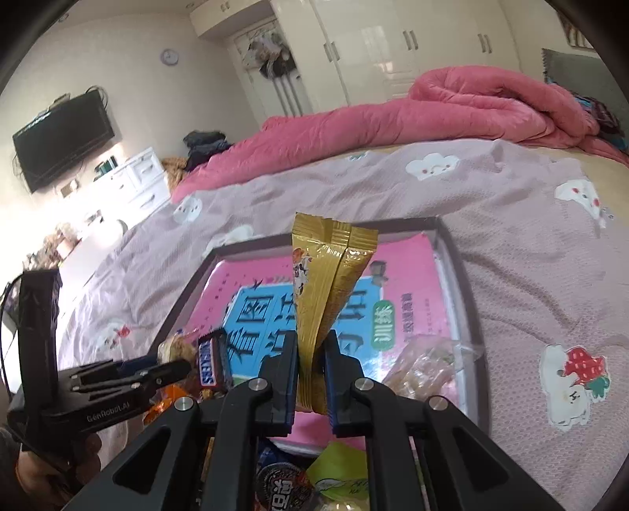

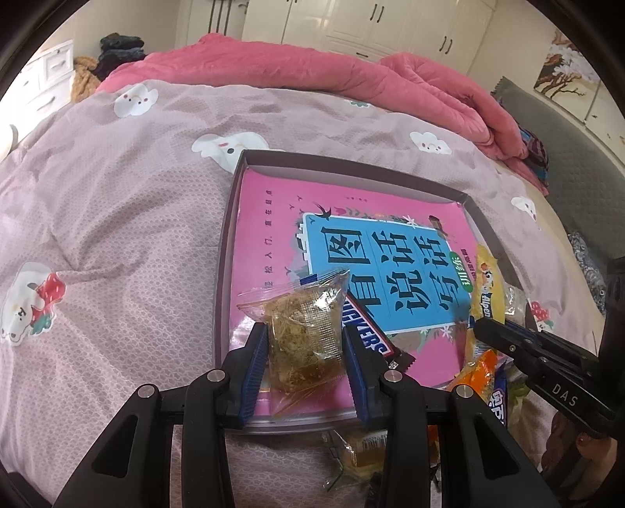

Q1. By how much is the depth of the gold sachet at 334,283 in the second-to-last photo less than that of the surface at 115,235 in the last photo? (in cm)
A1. 6.1 centimeters

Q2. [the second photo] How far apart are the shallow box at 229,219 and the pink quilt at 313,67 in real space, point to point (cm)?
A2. About 56.4 centimeters

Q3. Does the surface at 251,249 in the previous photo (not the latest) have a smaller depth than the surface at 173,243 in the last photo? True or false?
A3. False

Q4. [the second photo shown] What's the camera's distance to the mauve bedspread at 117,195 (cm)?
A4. About 16.8 centimeters

